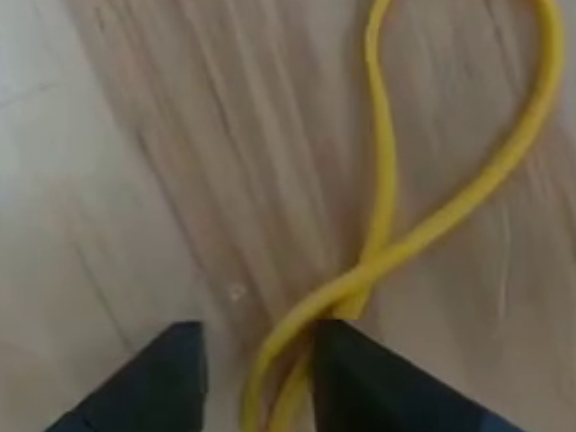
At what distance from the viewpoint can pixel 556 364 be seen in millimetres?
109

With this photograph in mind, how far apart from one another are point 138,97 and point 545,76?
0.053 meters

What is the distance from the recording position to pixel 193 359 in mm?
92

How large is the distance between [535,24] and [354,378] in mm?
52

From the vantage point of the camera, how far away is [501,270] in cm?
10.6

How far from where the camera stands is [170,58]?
0.093 m

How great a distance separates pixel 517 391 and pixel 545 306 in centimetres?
1.3

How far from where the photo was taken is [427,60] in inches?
3.90

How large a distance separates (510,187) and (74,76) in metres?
0.059

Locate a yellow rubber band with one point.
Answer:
[460, 79]

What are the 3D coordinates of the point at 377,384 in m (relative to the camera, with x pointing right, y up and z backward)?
(0.010, -0.019, -0.083)

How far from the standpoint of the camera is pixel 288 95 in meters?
0.096

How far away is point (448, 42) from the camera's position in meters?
0.099

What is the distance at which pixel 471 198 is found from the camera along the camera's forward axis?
0.102 metres

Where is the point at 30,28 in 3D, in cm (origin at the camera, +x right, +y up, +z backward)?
(-3.2, 2.3, -8.9)
